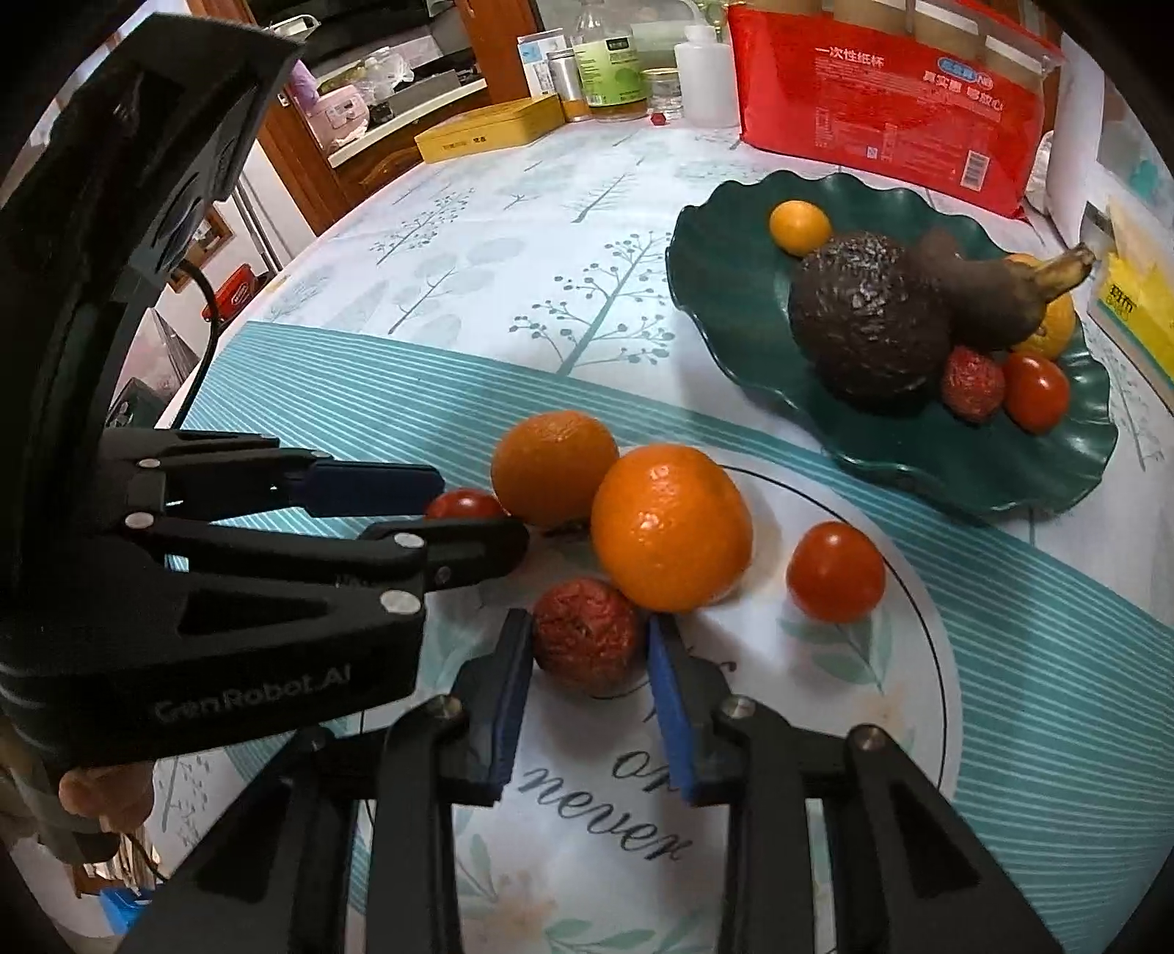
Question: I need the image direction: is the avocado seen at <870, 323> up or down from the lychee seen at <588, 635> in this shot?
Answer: up

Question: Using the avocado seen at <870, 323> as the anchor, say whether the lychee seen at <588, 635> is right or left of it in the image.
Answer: left

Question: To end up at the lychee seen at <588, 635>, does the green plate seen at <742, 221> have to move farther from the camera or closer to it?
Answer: closer

